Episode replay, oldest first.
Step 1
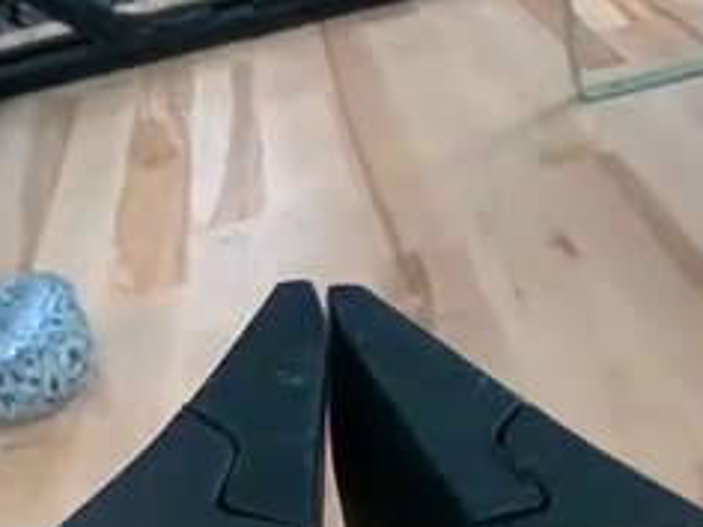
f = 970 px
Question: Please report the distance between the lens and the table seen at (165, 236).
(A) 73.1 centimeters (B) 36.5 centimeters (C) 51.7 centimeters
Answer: C

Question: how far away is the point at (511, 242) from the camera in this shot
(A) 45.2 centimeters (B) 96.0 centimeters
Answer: A

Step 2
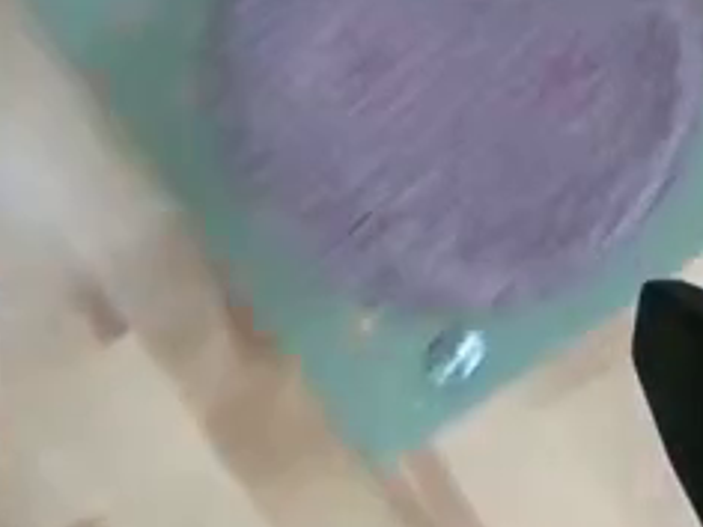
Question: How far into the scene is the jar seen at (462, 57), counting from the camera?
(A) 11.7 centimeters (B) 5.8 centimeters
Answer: A

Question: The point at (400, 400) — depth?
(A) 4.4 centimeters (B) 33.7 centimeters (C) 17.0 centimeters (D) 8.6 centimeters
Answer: C

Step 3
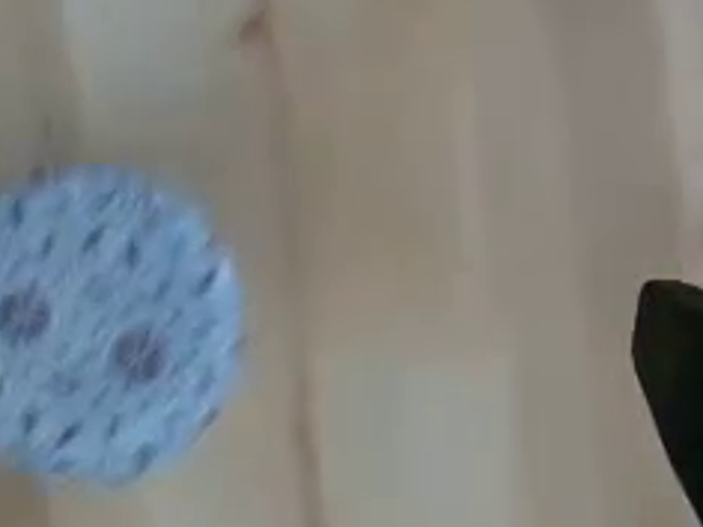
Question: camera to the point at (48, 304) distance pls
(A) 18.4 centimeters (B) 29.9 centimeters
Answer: A

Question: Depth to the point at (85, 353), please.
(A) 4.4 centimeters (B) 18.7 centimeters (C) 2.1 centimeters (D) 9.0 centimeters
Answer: B

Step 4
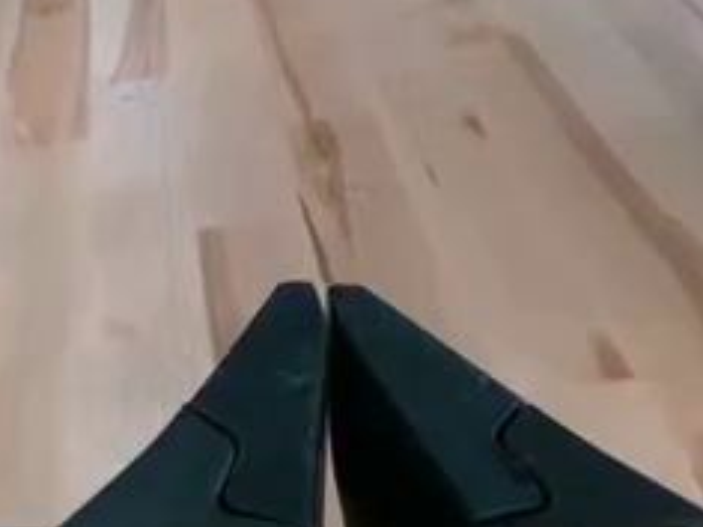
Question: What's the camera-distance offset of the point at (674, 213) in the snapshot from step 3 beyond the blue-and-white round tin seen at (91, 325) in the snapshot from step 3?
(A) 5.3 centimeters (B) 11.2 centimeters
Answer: A

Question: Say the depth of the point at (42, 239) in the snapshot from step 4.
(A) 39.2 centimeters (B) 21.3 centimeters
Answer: A

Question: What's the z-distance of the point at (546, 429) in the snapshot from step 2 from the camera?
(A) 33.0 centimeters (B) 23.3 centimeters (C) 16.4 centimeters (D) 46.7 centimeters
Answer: A

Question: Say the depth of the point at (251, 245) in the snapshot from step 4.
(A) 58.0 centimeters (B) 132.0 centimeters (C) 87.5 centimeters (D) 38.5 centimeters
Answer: D

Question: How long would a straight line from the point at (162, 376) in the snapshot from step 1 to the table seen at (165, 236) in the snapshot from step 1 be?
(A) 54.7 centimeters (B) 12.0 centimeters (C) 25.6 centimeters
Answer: B

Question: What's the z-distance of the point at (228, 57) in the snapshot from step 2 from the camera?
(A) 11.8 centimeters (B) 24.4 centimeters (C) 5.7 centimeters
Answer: A

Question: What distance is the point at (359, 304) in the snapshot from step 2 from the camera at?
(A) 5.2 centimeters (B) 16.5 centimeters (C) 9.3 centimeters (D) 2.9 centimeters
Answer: B

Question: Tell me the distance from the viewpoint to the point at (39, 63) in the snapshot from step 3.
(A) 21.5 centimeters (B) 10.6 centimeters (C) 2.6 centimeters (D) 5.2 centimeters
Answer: A

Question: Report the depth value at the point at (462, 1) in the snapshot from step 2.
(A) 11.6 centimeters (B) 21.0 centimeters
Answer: A

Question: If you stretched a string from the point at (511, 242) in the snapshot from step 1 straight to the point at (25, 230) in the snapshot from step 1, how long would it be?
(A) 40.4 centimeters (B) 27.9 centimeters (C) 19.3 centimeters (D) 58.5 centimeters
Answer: B

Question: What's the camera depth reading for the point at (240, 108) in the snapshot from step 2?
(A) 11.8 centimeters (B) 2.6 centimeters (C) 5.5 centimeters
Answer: A

